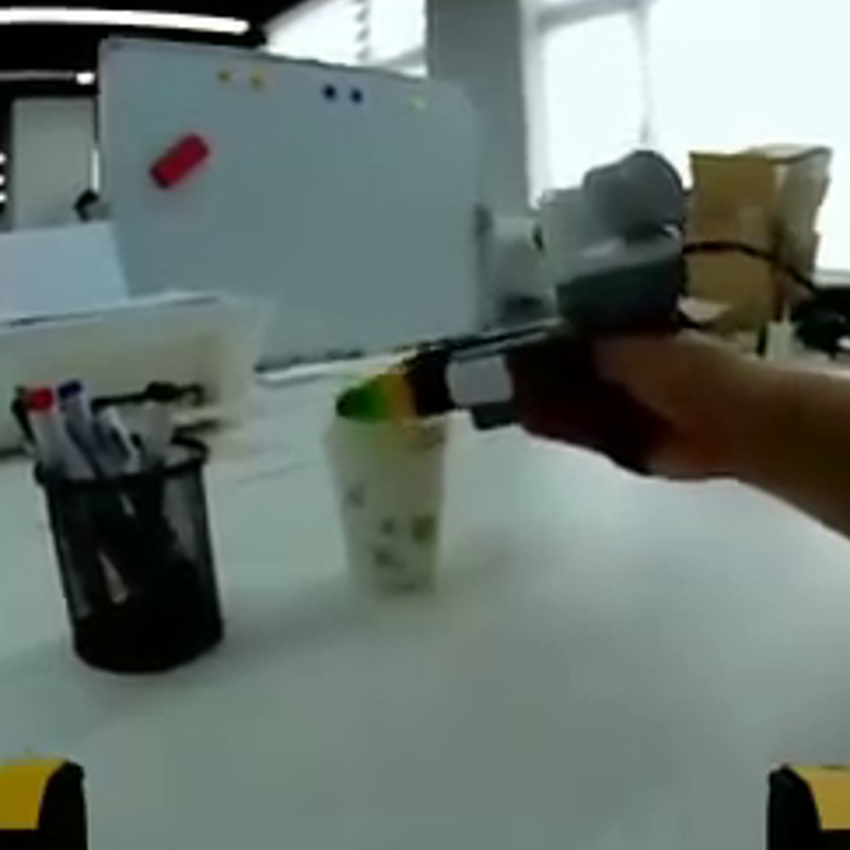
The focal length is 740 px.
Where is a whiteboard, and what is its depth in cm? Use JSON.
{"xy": [327, 204], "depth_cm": 140.1}
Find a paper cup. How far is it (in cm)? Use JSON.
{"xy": [390, 466], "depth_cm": 38.2}
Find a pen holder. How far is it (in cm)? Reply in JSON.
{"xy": [131, 543], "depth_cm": 31.4}
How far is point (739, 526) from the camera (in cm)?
47.9
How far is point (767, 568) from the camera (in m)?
0.41
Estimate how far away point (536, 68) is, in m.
2.91
